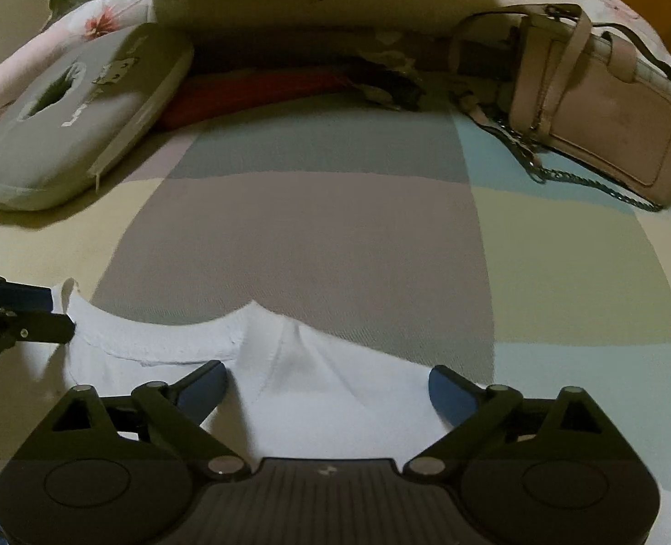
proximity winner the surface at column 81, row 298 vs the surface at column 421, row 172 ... surface at column 81, row 298
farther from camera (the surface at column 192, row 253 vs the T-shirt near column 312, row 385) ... surface at column 192, row 253
